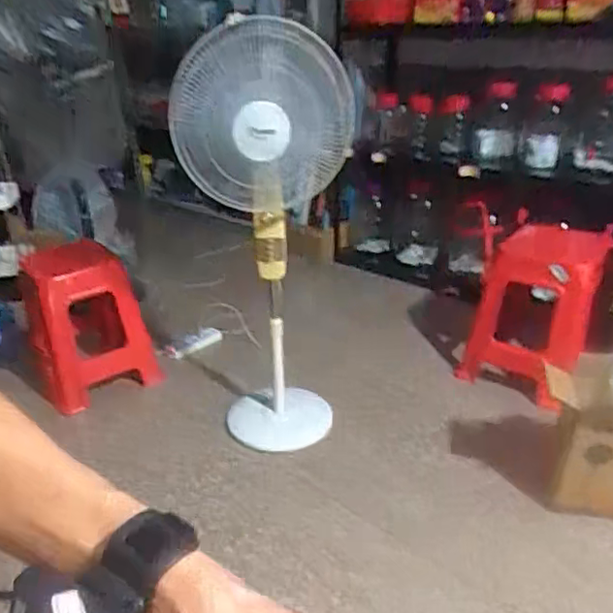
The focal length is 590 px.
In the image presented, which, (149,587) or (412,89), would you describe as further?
(412,89)

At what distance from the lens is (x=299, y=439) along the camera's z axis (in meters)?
1.839

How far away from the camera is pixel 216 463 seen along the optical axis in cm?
171.6

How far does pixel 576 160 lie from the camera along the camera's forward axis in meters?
2.263

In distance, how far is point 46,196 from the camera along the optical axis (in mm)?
2486

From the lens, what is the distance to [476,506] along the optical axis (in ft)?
5.032

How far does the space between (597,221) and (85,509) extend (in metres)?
2.418

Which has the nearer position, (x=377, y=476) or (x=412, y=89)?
(x=377, y=476)

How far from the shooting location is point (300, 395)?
6.589ft

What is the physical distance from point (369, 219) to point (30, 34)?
155.3 centimetres

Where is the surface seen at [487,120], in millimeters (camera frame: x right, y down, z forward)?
(657, -654, 2377)

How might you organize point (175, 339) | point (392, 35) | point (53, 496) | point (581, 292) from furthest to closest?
1. point (392, 35)
2. point (175, 339)
3. point (581, 292)
4. point (53, 496)

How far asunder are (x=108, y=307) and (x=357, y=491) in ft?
3.369

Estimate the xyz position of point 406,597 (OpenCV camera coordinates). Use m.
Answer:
(0.240, 0.693, 1.315)

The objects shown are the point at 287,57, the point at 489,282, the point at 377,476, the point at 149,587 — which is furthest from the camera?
the point at 489,282

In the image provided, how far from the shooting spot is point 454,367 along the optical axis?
6.965 feet

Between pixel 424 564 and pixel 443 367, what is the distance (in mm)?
879

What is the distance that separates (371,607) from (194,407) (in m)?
0.985

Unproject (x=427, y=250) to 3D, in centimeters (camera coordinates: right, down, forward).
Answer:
(54.9, -23.2, 285.0)

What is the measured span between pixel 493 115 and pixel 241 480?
1.641 meters

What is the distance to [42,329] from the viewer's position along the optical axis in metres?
2.030

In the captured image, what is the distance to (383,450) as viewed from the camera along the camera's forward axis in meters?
1.710

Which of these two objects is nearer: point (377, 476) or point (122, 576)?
point (122, 576)
